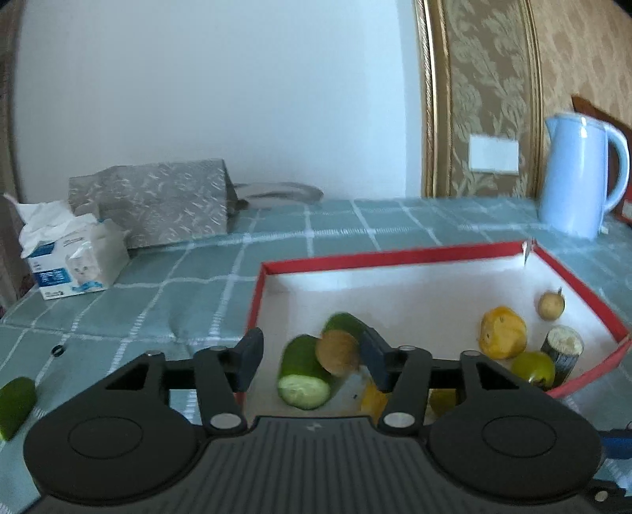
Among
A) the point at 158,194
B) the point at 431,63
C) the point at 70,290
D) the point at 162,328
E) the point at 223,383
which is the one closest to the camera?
the point at 223,383

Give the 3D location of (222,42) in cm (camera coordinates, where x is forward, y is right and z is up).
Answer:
(55.0, -22.4, 54.3)

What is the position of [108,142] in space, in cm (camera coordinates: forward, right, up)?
(61.9, -56.5, 33.3)

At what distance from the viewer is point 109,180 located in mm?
380

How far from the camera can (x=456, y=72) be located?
0.536 metres

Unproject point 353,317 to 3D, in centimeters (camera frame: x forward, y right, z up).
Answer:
(20.4, 2.8, -3.8)

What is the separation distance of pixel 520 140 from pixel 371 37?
1.583 feet

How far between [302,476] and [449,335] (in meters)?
0.212

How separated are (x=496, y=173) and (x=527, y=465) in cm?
80.8

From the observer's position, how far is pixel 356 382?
0.622 feet

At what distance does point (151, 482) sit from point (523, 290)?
1.130ft

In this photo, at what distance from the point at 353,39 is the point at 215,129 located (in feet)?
1.360

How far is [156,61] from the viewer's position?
1.791ft

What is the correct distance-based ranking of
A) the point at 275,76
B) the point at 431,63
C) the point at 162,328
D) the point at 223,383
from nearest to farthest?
1. the point at 223,383
2. the point at 162,328
3. the point at 431,63
4. the point at 275,76

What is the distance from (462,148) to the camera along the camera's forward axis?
2.032 ft

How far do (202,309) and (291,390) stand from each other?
15.3cm

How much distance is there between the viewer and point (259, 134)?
66.7 centimetres

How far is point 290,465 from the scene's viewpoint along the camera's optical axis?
0.154 feet

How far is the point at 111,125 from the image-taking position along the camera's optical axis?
60.1 centimetres

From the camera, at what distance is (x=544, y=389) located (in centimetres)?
13.4

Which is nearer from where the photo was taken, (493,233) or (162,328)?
(162,328)

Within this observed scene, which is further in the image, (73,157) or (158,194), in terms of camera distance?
(73,157)
